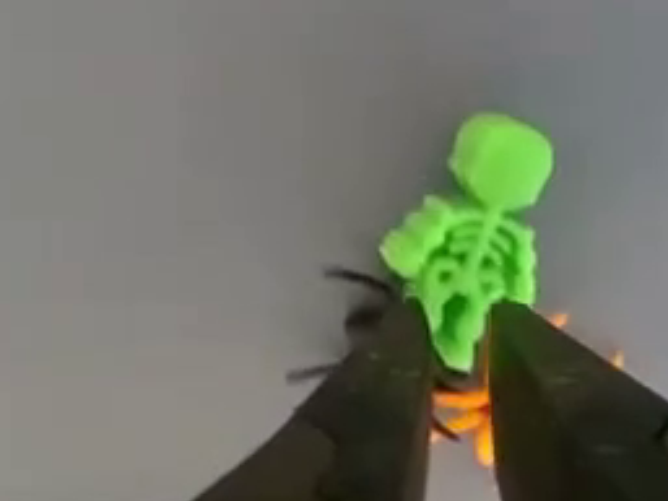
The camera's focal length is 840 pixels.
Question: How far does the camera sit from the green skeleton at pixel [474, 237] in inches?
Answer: 4.5 in

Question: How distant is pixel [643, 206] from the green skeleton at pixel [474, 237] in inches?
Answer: 1.1 in

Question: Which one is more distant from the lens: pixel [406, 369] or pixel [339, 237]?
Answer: Pixel [339, 237]

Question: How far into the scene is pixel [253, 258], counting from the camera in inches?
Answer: 5.1 in

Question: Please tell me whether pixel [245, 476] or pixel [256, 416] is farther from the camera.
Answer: Pixel [256, 416]

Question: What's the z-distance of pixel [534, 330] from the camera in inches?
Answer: 3.6 in

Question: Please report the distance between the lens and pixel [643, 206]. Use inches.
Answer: 4.8 in

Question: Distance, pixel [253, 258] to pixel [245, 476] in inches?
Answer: 2.6 in

